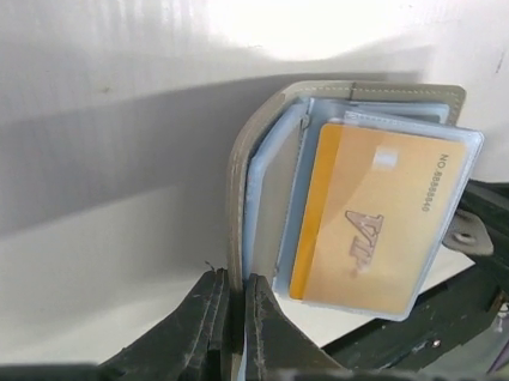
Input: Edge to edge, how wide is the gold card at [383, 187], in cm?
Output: 5.7 cm
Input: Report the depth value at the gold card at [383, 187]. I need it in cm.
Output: 18.6 cm
